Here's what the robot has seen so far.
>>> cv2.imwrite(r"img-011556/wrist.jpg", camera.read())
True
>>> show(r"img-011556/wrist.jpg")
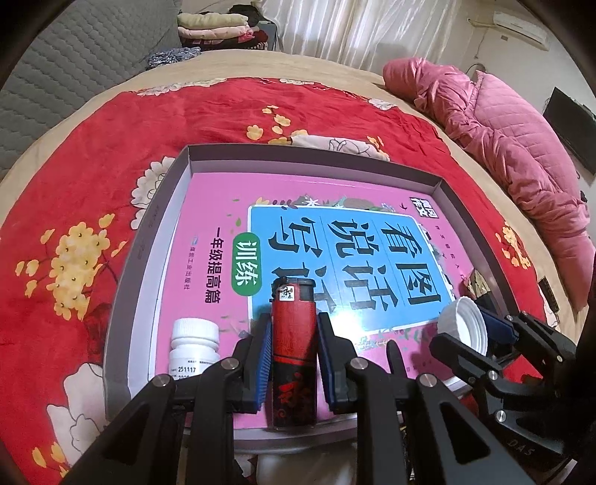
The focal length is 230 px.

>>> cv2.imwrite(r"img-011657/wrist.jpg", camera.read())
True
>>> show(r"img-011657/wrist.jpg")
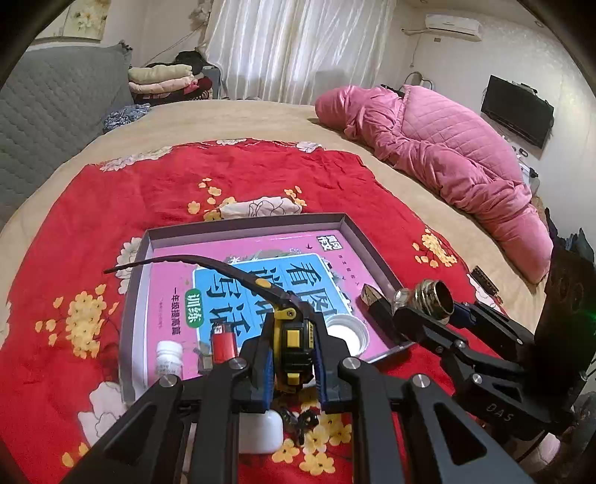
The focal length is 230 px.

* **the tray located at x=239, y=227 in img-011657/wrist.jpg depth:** 31.0 centimeters
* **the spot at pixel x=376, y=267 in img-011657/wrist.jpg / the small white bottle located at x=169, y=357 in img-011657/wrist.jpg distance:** 26.3 centimeters
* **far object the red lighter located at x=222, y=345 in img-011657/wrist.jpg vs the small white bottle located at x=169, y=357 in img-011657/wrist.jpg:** the red lighter
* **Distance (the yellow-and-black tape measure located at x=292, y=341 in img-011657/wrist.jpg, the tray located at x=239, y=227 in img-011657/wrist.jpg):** 24.8 centimeters
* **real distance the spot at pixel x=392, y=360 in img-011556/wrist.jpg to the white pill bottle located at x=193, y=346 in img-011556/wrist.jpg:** 11.3 centimeters
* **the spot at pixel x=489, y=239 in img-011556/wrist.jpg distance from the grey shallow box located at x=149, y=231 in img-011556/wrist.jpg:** 39.6 centimeters
